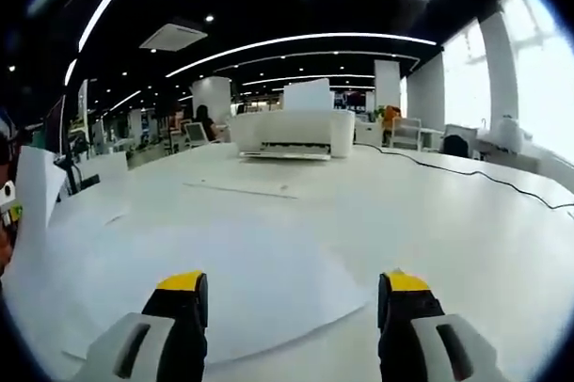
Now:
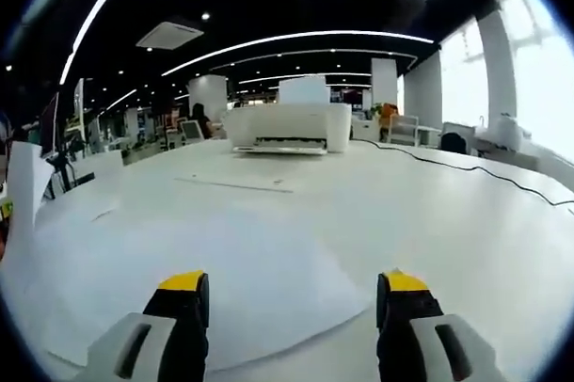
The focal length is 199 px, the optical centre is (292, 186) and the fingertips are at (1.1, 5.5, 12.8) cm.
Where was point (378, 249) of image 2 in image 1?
[380, 253]
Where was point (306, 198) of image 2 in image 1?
[310, 204]
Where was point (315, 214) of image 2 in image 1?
[320, 219]
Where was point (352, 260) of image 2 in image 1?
[355, 261]
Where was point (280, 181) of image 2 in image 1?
[286, 186]
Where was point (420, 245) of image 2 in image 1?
[418, 248]
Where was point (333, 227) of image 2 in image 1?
[337, 231]
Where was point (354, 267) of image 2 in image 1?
[356, 269]
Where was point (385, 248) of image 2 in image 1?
[387, 253]
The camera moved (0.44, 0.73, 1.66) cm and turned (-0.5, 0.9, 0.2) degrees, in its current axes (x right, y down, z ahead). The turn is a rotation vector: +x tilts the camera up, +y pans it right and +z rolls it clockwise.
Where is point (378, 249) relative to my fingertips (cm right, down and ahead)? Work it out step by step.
In image 1: (380, 253)
Lens distortion: too large to triangulate
Depth ≈ 16.8 cm
Right of the camera ≈ 8.2 cm
Down from the camera ≈ 6.0 cm
From the fingertips = (right, down, depth) - fingertips = (8.2, 6.0, 16.8) - (1.1, 5.5, 12.8) = (7.1, 0.5, 4.0) cm
Between the fingers? no
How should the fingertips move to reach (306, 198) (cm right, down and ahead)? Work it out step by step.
In image 1: (310, 204)
Lens distortion: small
Without the rotation = (310, 204) rotated by (0.5, -0.9, -0.2) degrees = (307, 202)
Disparity in y = 202 - 198 = 4 px, too small to triangulate
Depth ≈ 28.3 cm
Right of the camera = (x - centre x) × depth / focal length = (306 - 292) × 28.3 / 199 = 2.0 cm
Down from the camera = (y - centre y) × depth / focal length = (198 - 186) × 28.3 / 199 = 1.7 cm
From the fingertips = (right, down, depth) - fingertips = (2.0, 1.7, 28.3) - (1.1, 5.5, 12.8) = (0.9, -3.8, 15.5) cm
Between the fingers? no
